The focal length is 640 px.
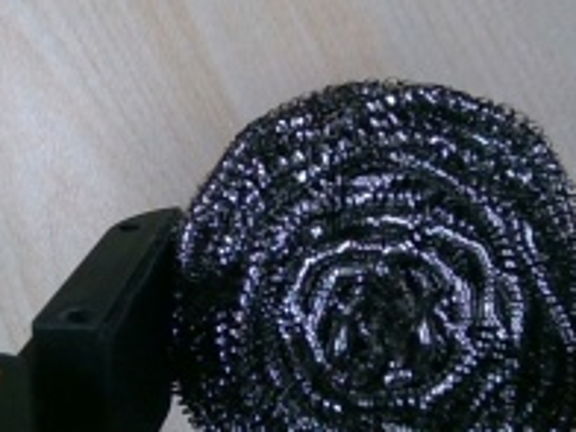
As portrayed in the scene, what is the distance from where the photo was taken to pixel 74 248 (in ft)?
0.404

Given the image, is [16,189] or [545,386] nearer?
[545,386]

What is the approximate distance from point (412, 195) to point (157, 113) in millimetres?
70

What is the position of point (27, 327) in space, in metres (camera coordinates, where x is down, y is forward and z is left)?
(0.021, 0.123, 0.050)

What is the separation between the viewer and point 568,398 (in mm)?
70

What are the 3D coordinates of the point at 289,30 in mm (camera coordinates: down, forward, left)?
(-36, 122, 0)

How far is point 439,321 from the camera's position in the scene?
6.6 centimetres

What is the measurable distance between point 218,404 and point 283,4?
80 millimetres

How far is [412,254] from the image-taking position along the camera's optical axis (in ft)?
0.217

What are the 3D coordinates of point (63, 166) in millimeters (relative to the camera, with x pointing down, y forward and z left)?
(-10, 124, 43)

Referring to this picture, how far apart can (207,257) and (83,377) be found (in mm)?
19

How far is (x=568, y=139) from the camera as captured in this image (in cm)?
11.7

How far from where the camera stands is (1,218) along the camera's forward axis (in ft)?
0.408

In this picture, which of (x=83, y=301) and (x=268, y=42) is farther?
(x=268, y=42)

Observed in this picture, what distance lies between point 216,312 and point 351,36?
0.229ft

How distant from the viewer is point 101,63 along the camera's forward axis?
124 mm

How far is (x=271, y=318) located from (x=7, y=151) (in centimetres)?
8.1

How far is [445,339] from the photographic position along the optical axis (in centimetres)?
6.6

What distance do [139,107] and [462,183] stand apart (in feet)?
0.246

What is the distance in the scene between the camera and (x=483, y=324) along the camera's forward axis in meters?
0.067

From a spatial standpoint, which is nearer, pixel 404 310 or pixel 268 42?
pixel 404 310
